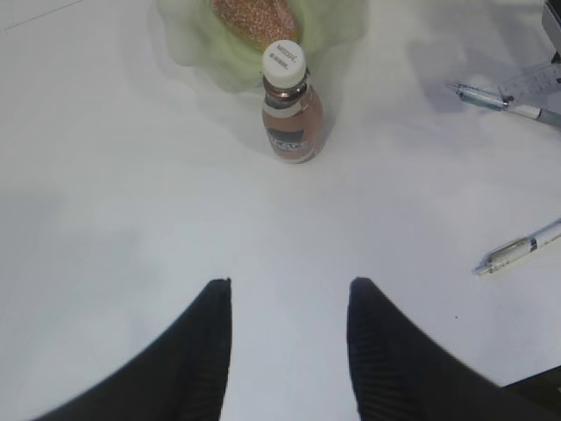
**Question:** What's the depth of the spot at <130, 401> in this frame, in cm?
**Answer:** 6.5 centimetres

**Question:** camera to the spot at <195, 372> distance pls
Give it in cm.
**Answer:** 7.8 centimetres

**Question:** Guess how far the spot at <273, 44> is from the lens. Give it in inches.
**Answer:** 12.4 inches

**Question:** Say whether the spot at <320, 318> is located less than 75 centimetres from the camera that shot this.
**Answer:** Yes

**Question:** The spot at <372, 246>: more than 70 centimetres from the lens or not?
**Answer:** No

